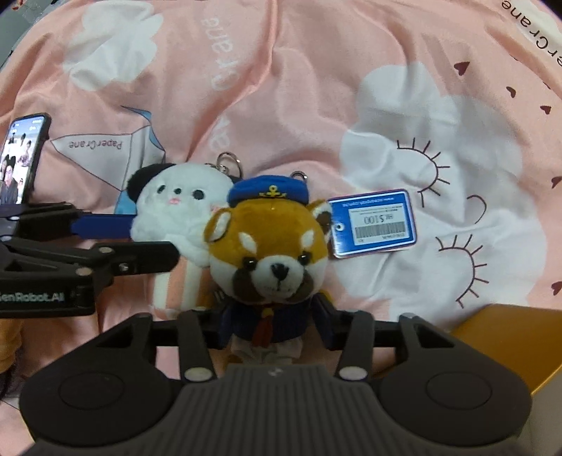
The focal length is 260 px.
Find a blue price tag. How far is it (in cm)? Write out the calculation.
Pixel: (372, 223)
Edges: (366, 193), (375, 252)
Size in pixels = √((375 - 366)² + (252 - 193)²) = 60 px
Actual size ≈ 4.1 cm
Distance = focal length × actual size / size in pixels = 260 × 4.1 / 60 = 17.8 cm
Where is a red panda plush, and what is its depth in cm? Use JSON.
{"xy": [270, 253], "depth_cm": 11.4}
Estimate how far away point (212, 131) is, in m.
0.21
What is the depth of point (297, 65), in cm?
18.2
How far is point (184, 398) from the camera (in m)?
0.05
